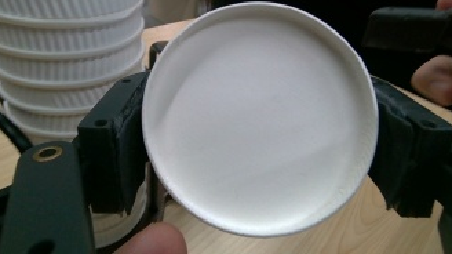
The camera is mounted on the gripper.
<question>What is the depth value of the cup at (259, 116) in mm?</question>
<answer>87 mm</answer>
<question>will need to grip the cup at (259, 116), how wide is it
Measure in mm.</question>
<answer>65 mm</answer>
